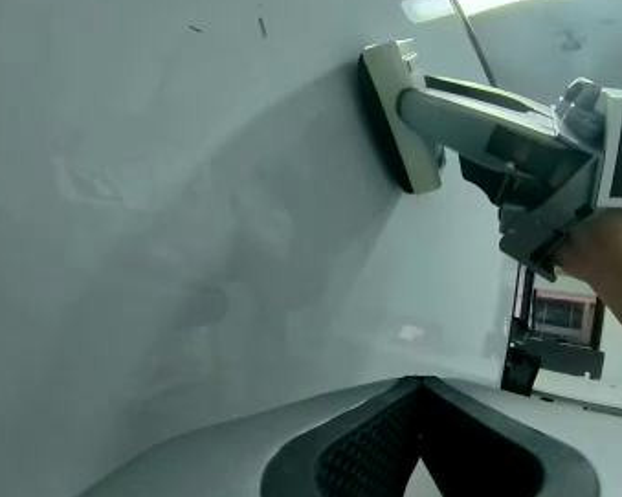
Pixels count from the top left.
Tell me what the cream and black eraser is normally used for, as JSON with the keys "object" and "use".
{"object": "eraser", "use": "wiping marks off a board"}
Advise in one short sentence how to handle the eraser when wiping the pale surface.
Keep its dark pad flat against the surface and press gently while moving it.
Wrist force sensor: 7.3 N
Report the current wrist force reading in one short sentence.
The wrist force sensor reads 7.3 N.
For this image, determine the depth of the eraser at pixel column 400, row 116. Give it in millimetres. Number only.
157
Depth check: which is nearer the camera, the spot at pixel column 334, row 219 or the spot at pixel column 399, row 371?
spot at pixel column 334, row 219
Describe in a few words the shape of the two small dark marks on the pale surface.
Short, thin strokes
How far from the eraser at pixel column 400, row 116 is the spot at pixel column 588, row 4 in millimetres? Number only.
1951
